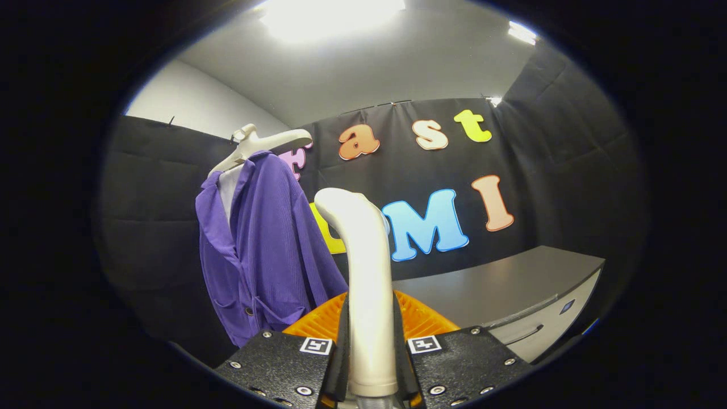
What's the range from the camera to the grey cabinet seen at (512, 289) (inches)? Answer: The camera is separated from the grey cabinet seen at (512, 289) by 10.2 in.
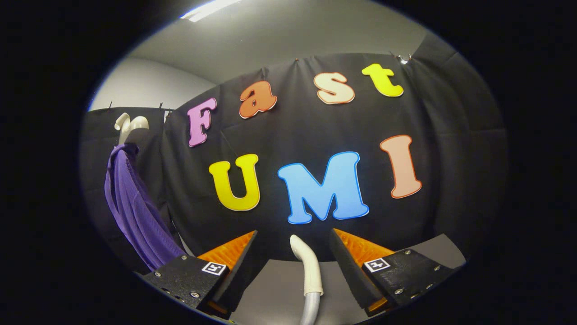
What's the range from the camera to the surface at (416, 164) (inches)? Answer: The camera is separated from the surface at (416, 164) by 17.8 in.
